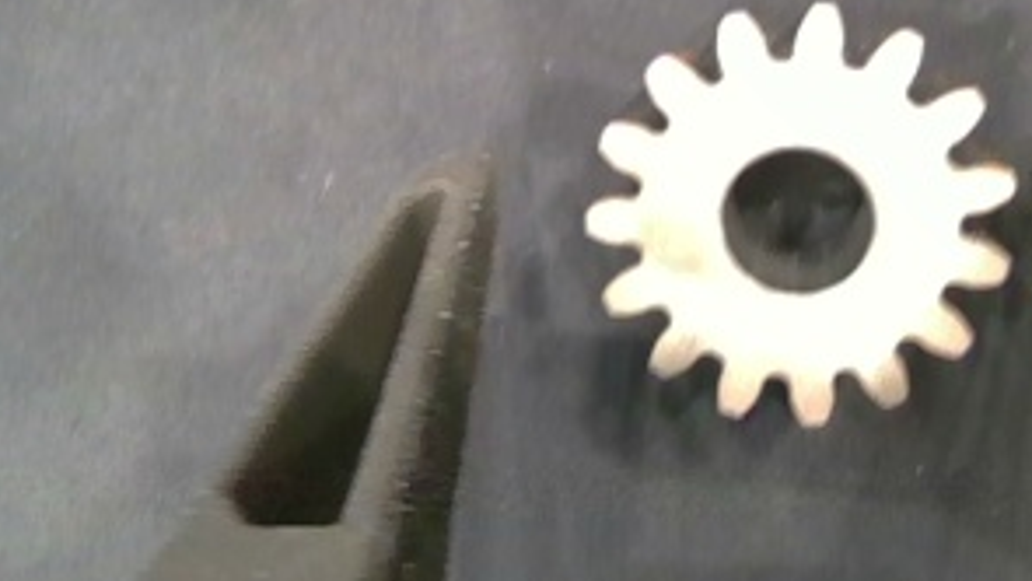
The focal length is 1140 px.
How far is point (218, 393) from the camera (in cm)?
15.2
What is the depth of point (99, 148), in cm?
14.7
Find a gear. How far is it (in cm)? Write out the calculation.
Location: (816, 106)
Opposite edges: (786, 381), (816, 4)
Size in the image = sqrt((816 - 786)^2 + (381 - 4)^2) = 378 px
Actual size: about 3.9 cm
Distance = focal length * actual size / size in the image = 1140 * 3.9 / 378 = 11.8 cm
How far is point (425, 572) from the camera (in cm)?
8.6
